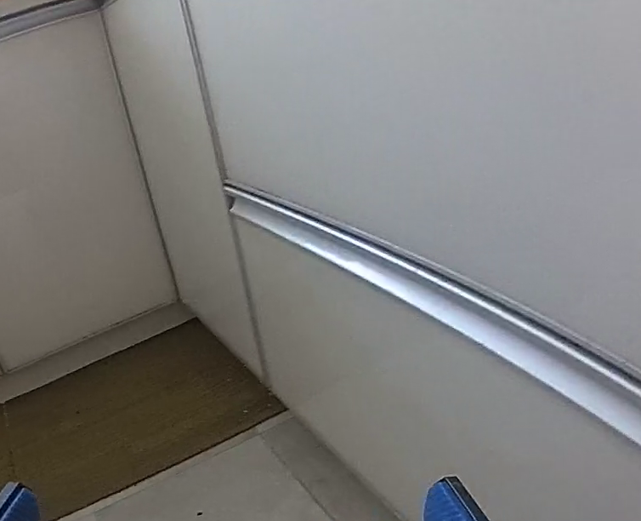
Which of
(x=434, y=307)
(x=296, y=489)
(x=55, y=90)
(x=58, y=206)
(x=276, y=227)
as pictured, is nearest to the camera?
(x=434, y=307)

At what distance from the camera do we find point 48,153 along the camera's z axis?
0.86 m

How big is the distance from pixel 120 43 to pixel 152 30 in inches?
7.52

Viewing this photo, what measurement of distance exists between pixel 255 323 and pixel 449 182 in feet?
1.52

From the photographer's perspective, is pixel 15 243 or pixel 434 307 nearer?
pixel 434 307

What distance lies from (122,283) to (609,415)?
0.94 meters

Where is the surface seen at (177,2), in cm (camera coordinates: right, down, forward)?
(-15.8, -32.2, 57.0)

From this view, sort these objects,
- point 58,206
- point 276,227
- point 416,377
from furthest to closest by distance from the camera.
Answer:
point 58,206 → point 276,227 → point 416,377

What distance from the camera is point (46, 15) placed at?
0.78m

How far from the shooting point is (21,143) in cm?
82.0

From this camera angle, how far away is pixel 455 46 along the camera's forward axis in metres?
0.29

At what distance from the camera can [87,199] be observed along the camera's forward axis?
36.39 inches

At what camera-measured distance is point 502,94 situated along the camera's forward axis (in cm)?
27.8

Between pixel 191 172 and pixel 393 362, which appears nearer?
pixel 393 362

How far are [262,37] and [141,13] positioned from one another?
334 millimetres

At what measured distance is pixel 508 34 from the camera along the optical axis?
0.26 metres

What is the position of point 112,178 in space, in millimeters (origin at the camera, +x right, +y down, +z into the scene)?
(-389, -167, 942)

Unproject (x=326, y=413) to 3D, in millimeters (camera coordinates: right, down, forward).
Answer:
(9, 190, 641)

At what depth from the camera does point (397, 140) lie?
0.37 metres

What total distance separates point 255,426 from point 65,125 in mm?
641

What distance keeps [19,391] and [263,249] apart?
2.348 ft

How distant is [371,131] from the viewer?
1.277 feet

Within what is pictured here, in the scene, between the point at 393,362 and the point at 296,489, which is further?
the point at 296,489
